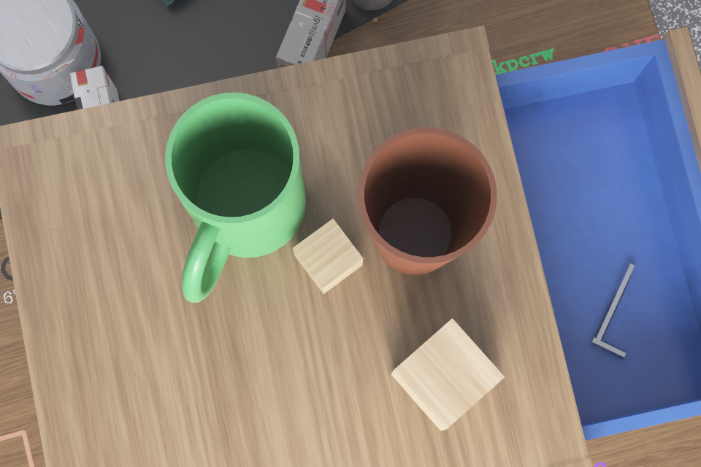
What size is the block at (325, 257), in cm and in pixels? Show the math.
Physical size: about 2.9 cm
Endpoints: (306, 272), (349, 240)
Size in pixels = sqrt((349 - 306)^2 + (272 - 240)^2) = 54 px
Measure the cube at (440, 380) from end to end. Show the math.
Physical size: about 4.4 cm
Endpoints: (416, 402), (478, 347)
Size in pixels = sqrt((478 - 416)^2 + (402 - 347)^2) = 83 px
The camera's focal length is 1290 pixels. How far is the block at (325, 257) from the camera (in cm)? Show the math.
Depth = focal length * physical size / size in pixels = 1290 * 2.9 / 54 = 69.3 cm
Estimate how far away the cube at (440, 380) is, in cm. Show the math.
Depth = focal length * physical size / size in pixels = 1290 * 4.4 / 83 = 68.4 cm
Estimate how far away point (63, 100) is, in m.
1.113
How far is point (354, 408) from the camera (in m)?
0.713
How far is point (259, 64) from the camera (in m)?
1.136
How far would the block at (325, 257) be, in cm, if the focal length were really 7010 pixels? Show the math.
Depth = focal length * physical size / size in pixels = 7010 * 2.9 / 54 = 376.5 cm
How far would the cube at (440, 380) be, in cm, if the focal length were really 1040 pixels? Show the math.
Depth = focal length * physical size / size in pixels = 1040 * 4.4 / 83 = 55.1 cm
